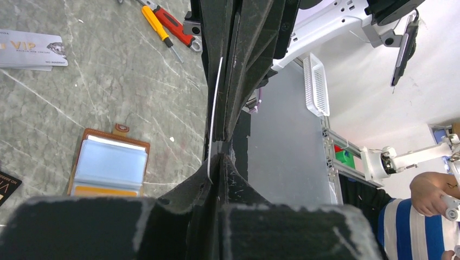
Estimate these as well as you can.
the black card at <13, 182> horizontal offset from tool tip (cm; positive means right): -26.2
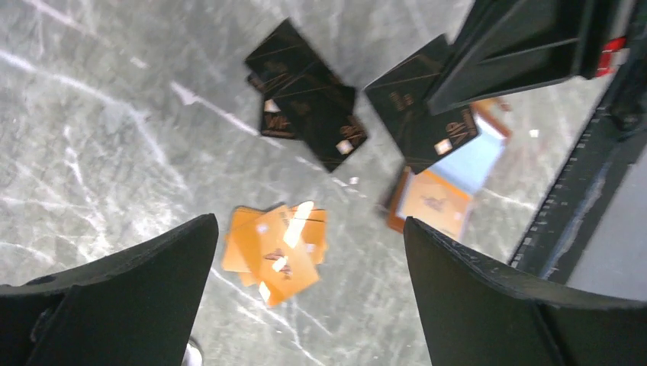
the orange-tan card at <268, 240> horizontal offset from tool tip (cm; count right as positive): -4.3
